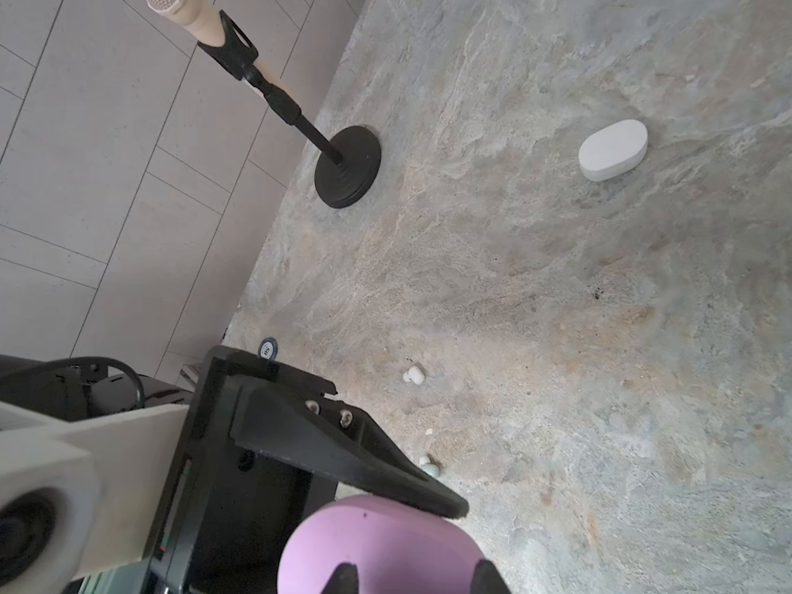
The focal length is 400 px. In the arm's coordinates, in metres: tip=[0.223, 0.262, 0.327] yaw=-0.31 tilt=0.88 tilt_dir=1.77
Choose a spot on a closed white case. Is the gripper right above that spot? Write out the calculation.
Closed white case: at (613, 148)
Spot straight below the gripper: (411, 579)
Error right in the image ≈ 0.058 m
Error up in the image ≈ 0.301 m
Image right, in the arm's axes = (cos(yaw), sin(yaw)) = (cos(-0.31), sin(-0.31)) = (0.952, -0.305)
Image up, in the arm's axes = (-sin(yaw), cos(yaw)) = (0.305, 0.952)
Move = error right × image right + error up × image up = 0.058 × (0.952, -0.305) + 0.301 × (0.305, 0.952) = (0.147, 0.269) m
Target = tip + move = (0.223, 0.262) + (0.147, 0.269) = (0.370, 0.531) m
Distance to move = √(0.147² + 0.269²) = 0.307 m
Lined up (within 0.02 m)? 0.307 ≥ 0.02, so no
